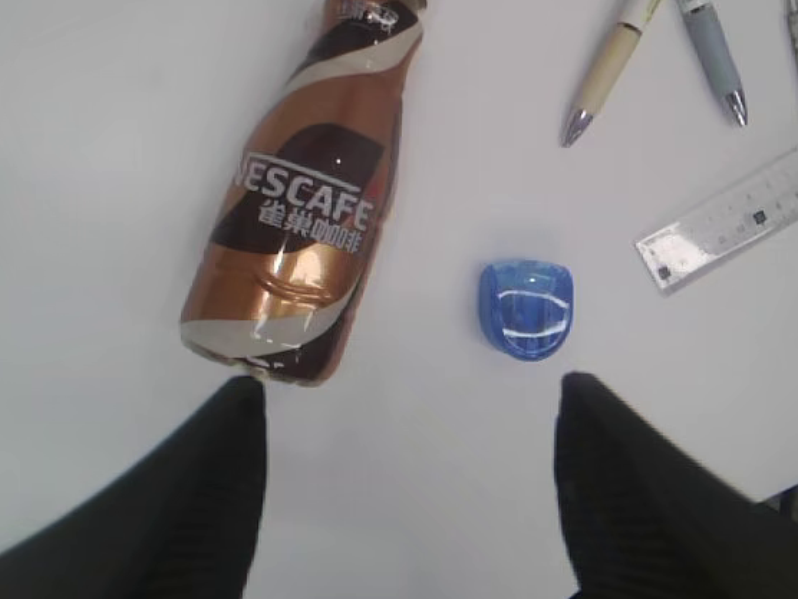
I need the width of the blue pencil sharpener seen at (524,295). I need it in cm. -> 3.7 cm
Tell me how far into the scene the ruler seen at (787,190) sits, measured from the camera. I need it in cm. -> 32.3 cm
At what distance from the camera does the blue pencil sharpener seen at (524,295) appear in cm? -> 28.4 cm
